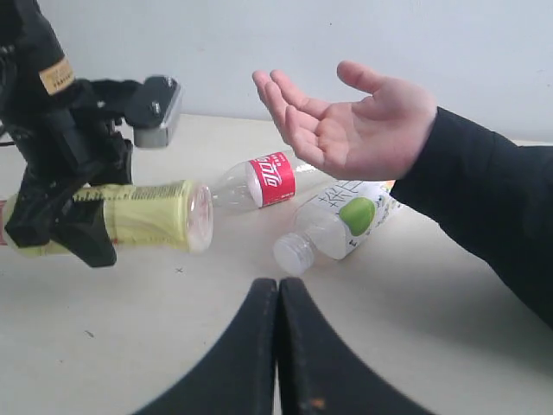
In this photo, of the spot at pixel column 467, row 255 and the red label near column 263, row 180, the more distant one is the red label near column 263, row 180.
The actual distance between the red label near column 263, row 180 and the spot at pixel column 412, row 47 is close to 12.8in.
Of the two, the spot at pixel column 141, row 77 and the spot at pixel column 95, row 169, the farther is the spot at pixel column 141, row 77.
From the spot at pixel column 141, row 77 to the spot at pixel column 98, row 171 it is 22.3in.
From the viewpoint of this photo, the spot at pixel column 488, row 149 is 11.9in away.
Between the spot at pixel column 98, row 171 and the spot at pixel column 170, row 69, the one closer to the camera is the spot at pixel column 98, row 171.
